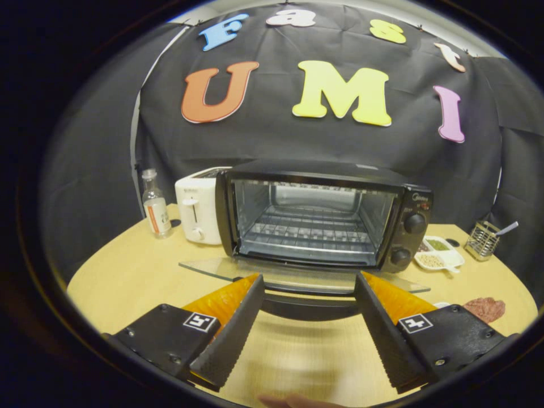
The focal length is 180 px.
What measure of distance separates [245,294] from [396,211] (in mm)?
239

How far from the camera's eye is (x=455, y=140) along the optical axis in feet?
1.323

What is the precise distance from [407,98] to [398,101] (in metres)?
0.049

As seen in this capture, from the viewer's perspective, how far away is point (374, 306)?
0.080 meters

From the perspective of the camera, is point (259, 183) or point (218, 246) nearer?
point (259, 183)

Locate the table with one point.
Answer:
(126, 272)

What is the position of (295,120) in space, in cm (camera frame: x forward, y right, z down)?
(56.8, 6.6, -32.9)

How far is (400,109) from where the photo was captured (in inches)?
18.05

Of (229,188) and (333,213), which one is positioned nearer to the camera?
(229,188)

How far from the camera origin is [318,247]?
334mm

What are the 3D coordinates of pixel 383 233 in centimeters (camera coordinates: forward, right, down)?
(25.2, 17.7, 5.6)

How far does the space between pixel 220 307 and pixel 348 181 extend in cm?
22.5

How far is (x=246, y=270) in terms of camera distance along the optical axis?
12.91 inches

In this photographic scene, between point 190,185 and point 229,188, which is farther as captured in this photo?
point 190,185

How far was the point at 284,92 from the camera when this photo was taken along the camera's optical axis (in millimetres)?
537

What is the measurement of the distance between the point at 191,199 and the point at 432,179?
80.8cm

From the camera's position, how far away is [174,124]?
645 millimetres

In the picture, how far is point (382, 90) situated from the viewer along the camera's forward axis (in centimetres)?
45.3
